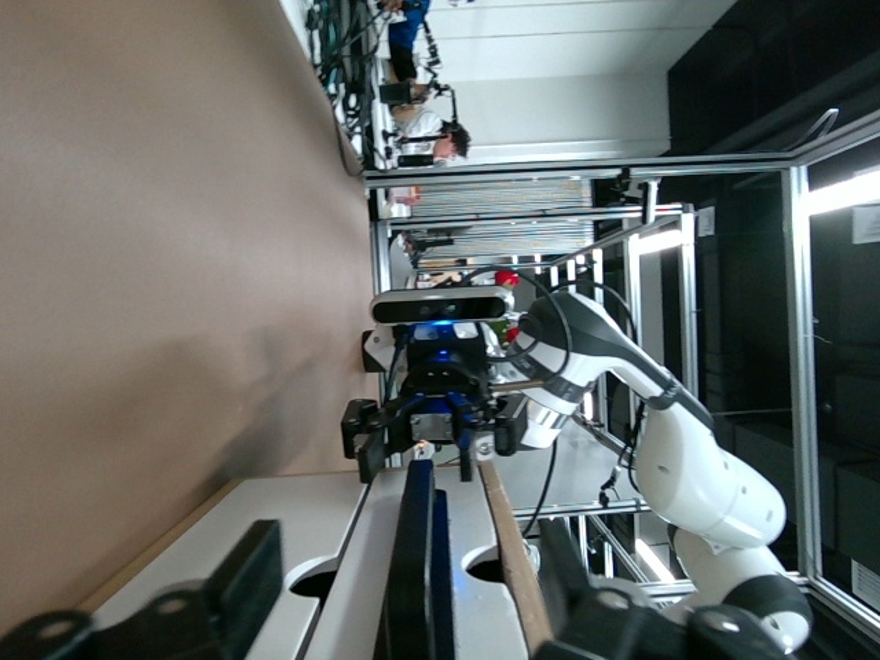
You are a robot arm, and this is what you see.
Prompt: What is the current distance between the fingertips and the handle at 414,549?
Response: 3.7 cm

